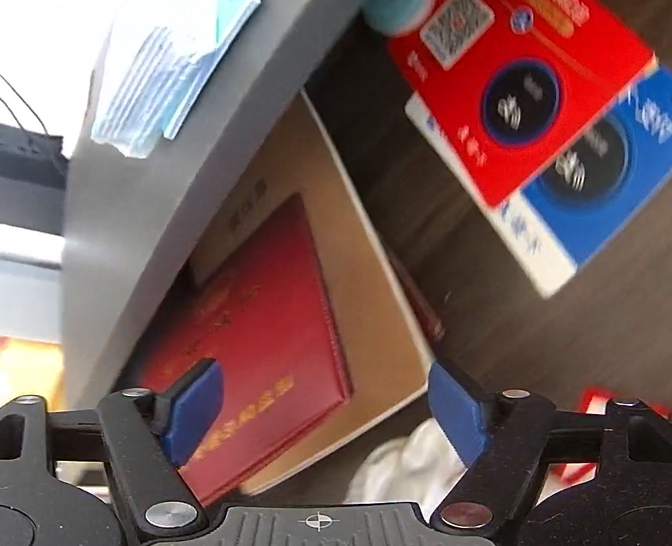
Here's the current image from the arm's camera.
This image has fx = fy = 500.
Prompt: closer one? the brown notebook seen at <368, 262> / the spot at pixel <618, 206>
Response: the spot at pixel <618, 206>

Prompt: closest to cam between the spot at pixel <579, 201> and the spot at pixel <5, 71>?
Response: the spot at pixel <579, 201>

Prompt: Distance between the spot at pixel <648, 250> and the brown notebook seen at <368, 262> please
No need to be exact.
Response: 15cm

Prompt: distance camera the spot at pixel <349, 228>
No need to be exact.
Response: 30cm

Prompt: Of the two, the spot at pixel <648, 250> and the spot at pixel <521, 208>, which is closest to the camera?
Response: the spot at pixel <648, 250>

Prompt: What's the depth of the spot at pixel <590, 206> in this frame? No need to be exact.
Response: 21cm

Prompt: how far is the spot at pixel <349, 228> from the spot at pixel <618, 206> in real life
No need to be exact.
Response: 15cm

